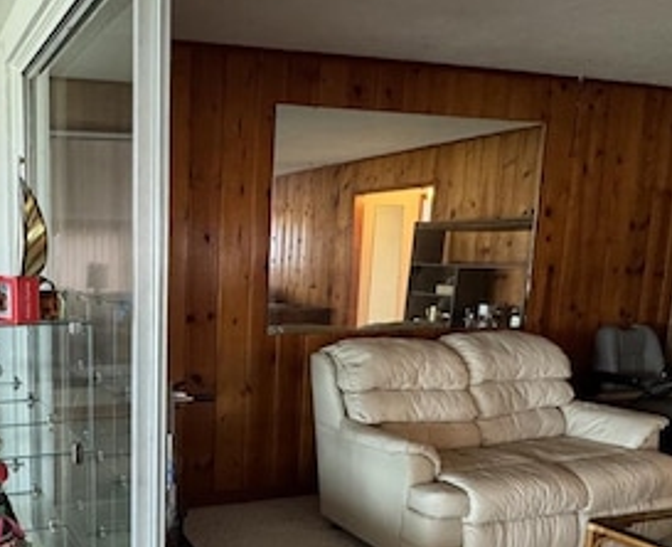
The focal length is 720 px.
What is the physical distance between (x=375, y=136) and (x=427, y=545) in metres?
2.30

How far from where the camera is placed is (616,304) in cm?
510

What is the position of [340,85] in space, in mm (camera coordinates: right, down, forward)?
(-23, -967, 4083)

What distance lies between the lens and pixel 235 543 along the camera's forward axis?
10.7 ft

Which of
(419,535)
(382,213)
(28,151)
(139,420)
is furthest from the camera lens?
(382,213)

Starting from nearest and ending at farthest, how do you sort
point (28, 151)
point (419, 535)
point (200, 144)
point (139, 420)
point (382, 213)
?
1. point (139, 420)
2. point (28, 151)
3. point (419, 535)
4. point (200, 144)
5. point (382, 213)

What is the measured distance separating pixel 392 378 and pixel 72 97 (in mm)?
2157

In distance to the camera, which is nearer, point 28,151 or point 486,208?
point 28,151

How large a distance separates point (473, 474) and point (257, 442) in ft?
4.01

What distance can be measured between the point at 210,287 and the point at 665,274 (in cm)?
311

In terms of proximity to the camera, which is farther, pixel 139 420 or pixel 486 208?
pixel 486 208

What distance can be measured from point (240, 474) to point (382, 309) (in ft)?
4.22

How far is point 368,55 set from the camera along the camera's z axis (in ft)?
13.2

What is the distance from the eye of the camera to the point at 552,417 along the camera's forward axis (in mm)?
4133

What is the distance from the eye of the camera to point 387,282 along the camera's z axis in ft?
14.6

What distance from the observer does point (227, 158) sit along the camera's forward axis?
3752 millimetres

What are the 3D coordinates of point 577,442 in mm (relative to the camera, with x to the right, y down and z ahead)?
(1168, 882, 3967)

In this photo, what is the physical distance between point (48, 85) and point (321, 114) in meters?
1.94

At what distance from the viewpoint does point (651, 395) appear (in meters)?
4.65

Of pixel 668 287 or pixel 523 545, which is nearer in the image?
pixel 523 545

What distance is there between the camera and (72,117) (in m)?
2.09

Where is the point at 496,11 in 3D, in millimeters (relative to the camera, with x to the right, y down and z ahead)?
(592, -1035, 3343)

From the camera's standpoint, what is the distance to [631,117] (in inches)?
198
